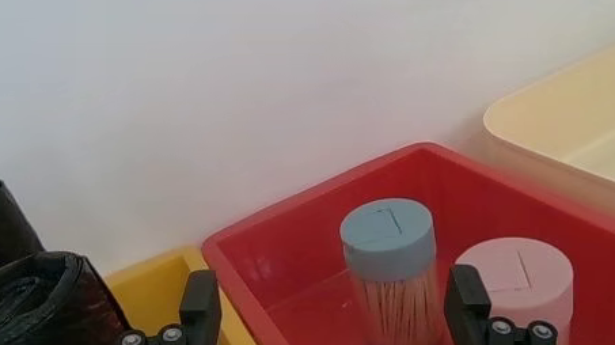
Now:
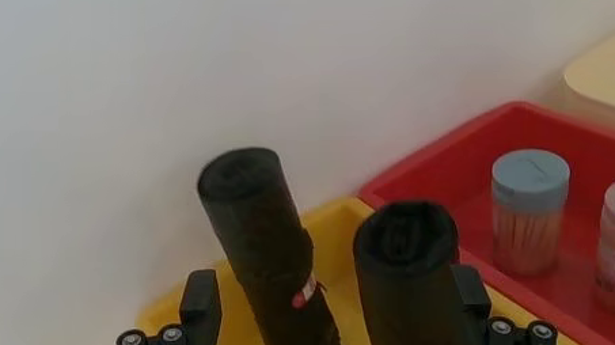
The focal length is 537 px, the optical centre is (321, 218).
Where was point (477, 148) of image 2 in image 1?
[371, 198]
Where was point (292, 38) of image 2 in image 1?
[99, 61]
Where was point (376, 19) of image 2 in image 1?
[218, 43]
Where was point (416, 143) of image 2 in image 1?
[296, 189]
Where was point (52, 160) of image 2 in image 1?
out of view
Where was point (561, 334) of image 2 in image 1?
out of view
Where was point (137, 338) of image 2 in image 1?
on the gripper
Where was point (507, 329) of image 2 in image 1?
on the gripper
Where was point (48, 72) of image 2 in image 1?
out of view
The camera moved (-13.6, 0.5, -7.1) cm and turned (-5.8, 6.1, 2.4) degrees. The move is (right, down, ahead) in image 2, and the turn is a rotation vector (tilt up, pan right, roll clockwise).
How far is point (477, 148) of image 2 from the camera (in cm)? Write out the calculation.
Match in image 1: (371, 198)
Lens distortion: small
With the camera's turn undone = (371, 198) rotated by (5.8, -6.1, -2.4) degrees = (312, 142)
Disparity in x = 312 - 477 = -165 px
Pixels from centre = 312 - 321 = -9 px
Depth = (focal length × move right - pixels from centre × move ahead) / disparity = (537 × (-13.6) - (-9) × (-7.1)) / (-165) = (-7303.2 - 63.9) / (-165) = -7367.1 / (-165) = 44.6 cm
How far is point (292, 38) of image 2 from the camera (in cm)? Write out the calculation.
Match in image 1: (99, 61)
Lens distortion: small
With the camera's turn undone = (99, 61) rotated by (5.8, -6.1, -2.4) degrees = (11, 1)
Disparity in x = 11 - 292 = -281 px
Pixels from centre = 11 - 321 = -310 px
Depth = (focal length × move right - pixels from centre × move ahead) / disparity = (537 × (-13.6) - (-310) × (-7.1)) / (-281) = (-7303.2 - 2201) / (-281) = -9504.2 / (-281) = 33.8 cm
